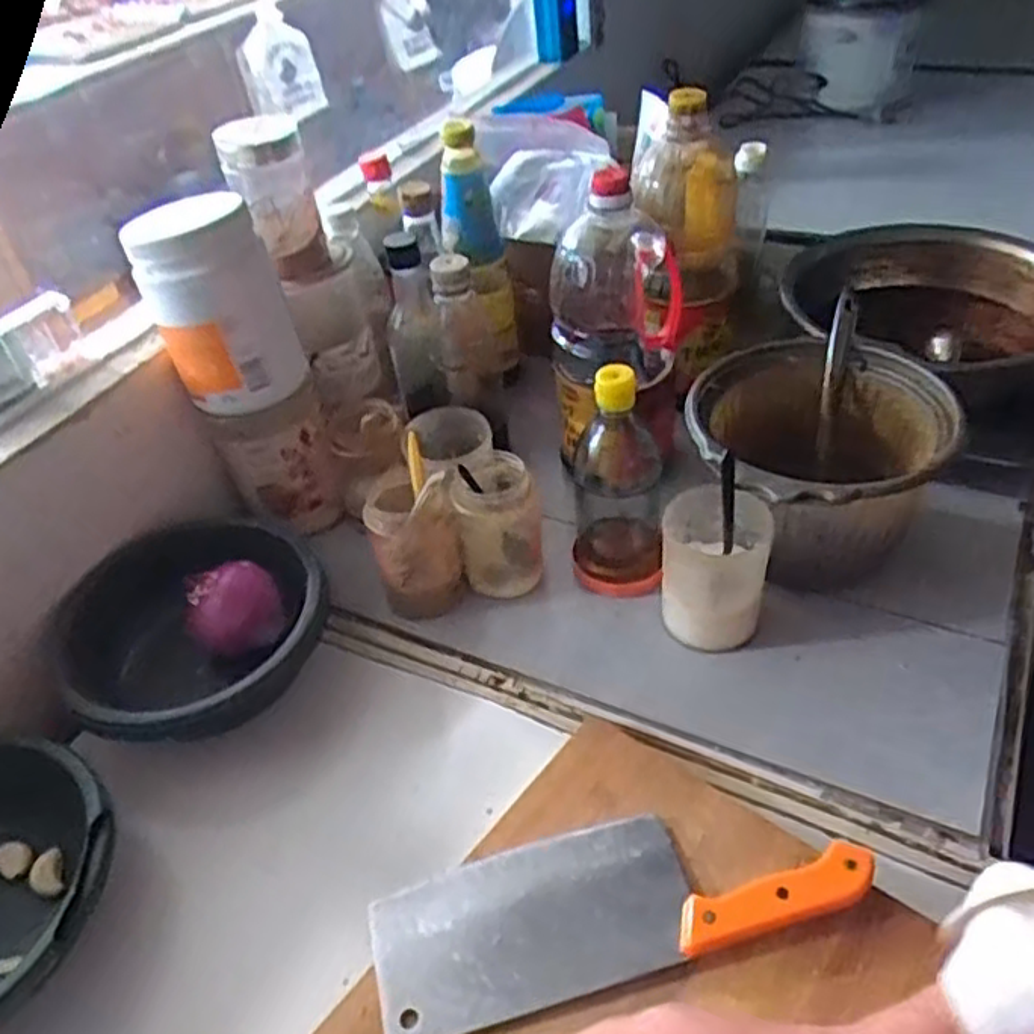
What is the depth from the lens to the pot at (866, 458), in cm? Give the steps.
Opposite edges: (684, 424), (965, 424)
Real span across the view ≈ 22.6 cm
Span in pixels = 965 - 684 = 281 px
Focal length ≈ 870 px
Distance from the camera = focal length · real span / span in pixels = 870 · 22.6 / 281 = 70.0 cm
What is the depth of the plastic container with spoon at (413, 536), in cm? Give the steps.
Opposite edges: (407, 431), (437, 617)
Real span across the view ≈ 15.4 cm
Span in pixels = √((437 - 407)² + (617 - 431)²) = 188 px
Distance from the camera = focal length · real span / span in pixels = 870 · 15.4 / 188 = 71.3 cm
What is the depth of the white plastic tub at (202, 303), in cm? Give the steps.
Opposite edges: (172, 201), (267, 408)
Real span across the view ≈ 18.3 cm
Span in pixels = √((267 - 172)² + (408 - 201)²) = 228 px
Distance from the camera = focal length · real span / span in pixels = 870 · 18.3 / 228 = 69.8 cm
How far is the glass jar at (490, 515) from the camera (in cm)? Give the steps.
Opposite edges: (486, 452), (516, 598)
Real span across the view ≈ 12.4 cm
Span in pixels = √((516 - 486)² + (598 - 452)²) = 149 px
Distance from the camera = focal length · real span / span in pixels = 870 · 12.4 / 149 = 72.4 cm
